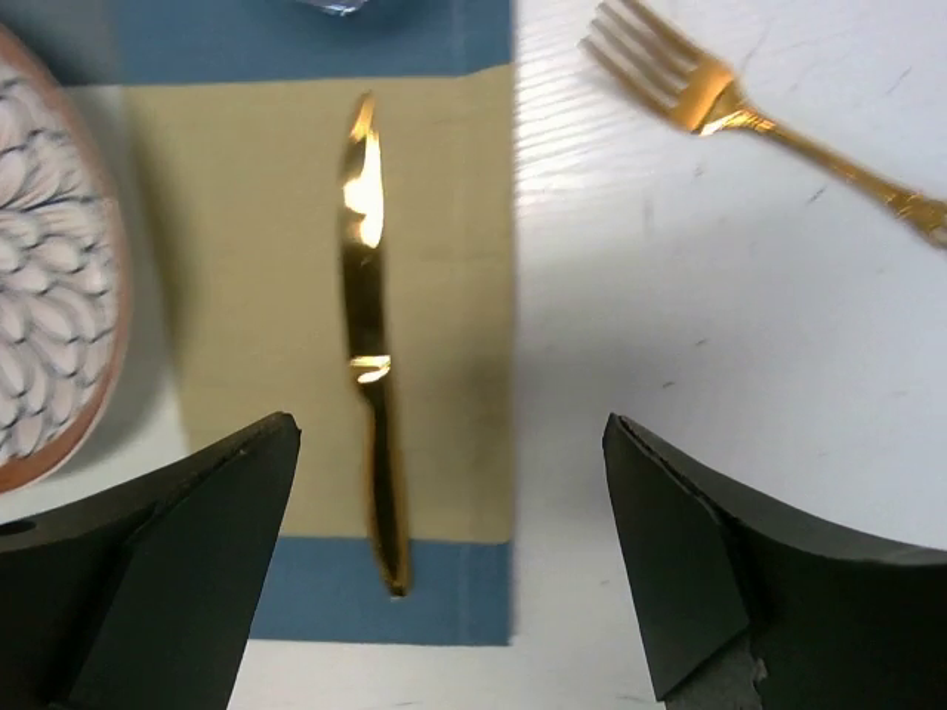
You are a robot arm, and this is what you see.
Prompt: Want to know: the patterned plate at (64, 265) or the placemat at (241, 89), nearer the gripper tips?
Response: the placemat

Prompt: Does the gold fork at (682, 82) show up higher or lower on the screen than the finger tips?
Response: higher

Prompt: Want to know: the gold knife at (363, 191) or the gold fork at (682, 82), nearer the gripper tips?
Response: the gold knife

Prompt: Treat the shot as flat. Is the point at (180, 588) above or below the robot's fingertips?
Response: below

